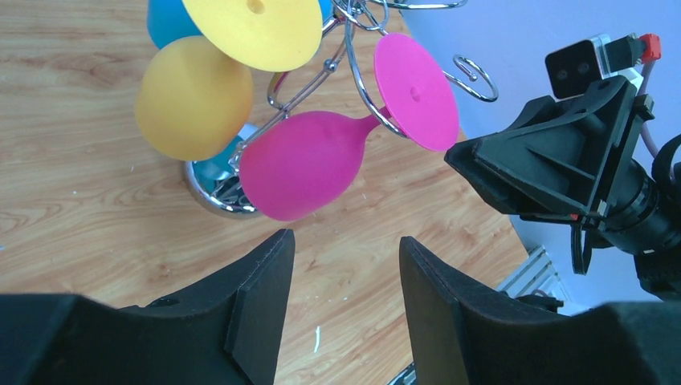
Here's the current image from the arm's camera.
- Is the spot at pixel (655,50) or the spot at pixel (98,84) the nearer one?
= spot at pixel (655,50)
- How far apart are the spot at pixel (329,283) and the spot at pixel (655,50) in real space, point to point? I need it in m.
= 0.43
- is the spot at pixel (329,283) nearer to camera compared to the spot at pixel (364,35)
(yes/no)
= yes
- Out of the spot at pixel (40,238) and the spot at pixel (283,255), which is closer in?
= spot at pixel (283,255)
- Does the spot at pixel (347,166) lie beyond 0.4m of the camera? (yes/no)
= no
- What is the true 3D distance from the spot at pixel (347,166) to the spot at pixel (283,255)? I need it in m.
= 0.13
